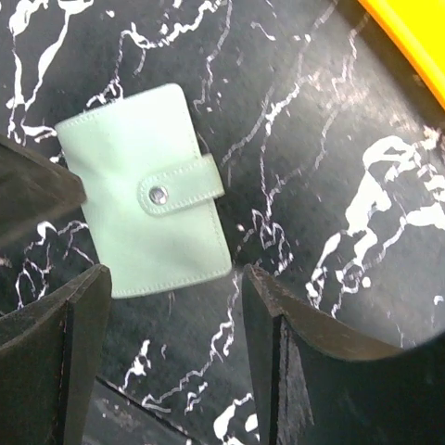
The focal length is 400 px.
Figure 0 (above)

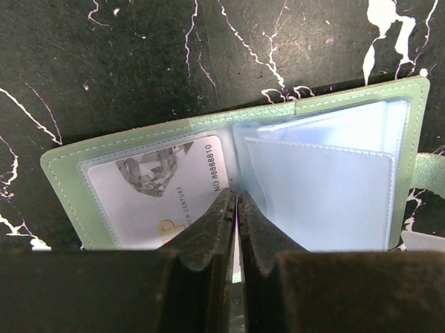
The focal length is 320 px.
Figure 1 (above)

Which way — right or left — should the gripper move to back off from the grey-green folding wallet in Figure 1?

left

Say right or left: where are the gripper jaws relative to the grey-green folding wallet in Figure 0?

right

